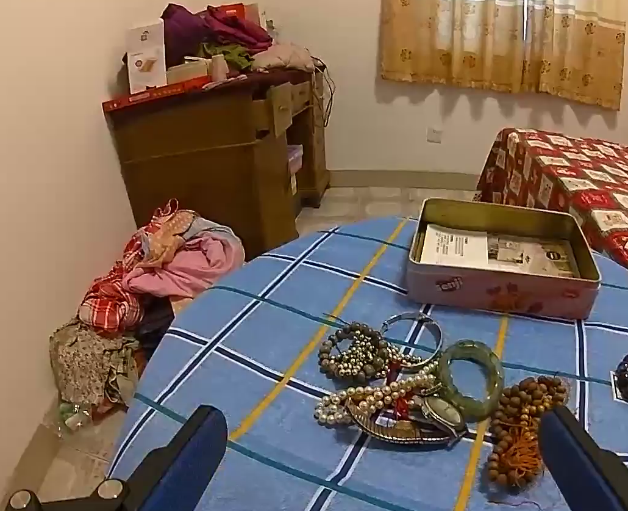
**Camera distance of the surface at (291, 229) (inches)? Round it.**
Approximately 63 inches.

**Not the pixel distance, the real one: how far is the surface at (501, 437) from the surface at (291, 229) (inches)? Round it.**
Around 56 inches, point to point.

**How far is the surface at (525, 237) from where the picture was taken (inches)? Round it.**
17 inches from the camera.

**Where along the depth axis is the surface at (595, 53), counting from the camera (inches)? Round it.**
Depth: 60 inches.

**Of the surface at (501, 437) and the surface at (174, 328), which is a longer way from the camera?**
The surface at (174, 328) is the farther one.

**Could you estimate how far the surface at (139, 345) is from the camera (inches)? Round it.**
Estimated at 44 inches.

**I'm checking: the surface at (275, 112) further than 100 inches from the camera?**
no

